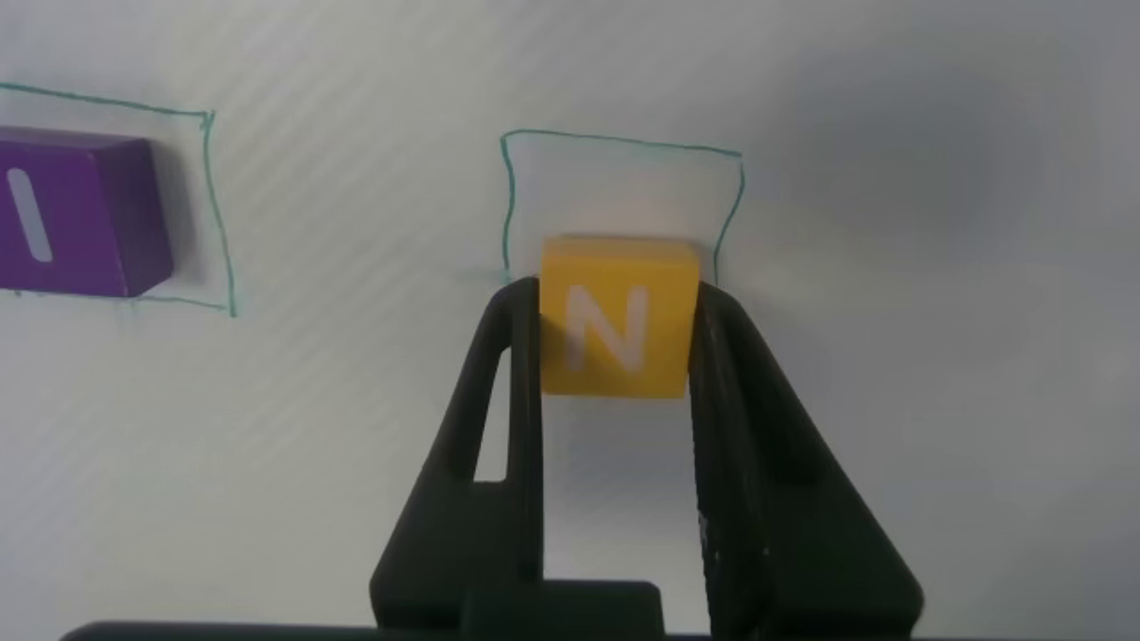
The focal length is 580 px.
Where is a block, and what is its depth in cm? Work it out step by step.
Position in the image: (84, 243)
Edges: (86, 134), (86, 294)
Size in pixels = 294 − 134 = 160 px
True size ≈ 3.1 cm
Distance from the camera = focal length × true size ÷ size in pixels = 580 × 3.1 ÷ 160 = 11.2 cm
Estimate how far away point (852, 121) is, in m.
0.117
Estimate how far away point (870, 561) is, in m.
0.065
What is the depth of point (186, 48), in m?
0.108
